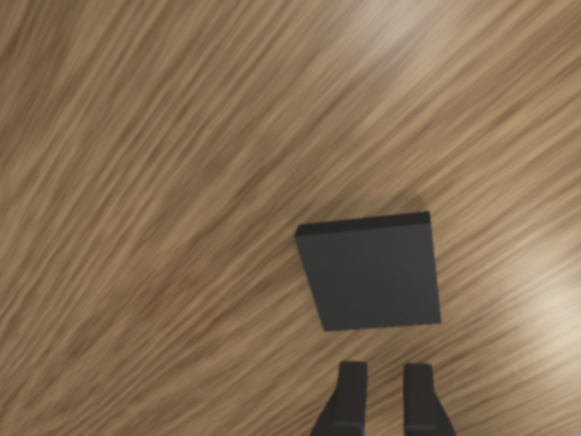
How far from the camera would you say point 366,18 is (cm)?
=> 14.1
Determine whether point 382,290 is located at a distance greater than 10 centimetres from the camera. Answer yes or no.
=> Yes
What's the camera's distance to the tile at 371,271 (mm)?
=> 185
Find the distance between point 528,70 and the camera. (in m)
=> 0.135
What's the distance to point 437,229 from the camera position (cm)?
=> 17.7
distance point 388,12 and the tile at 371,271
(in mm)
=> 102
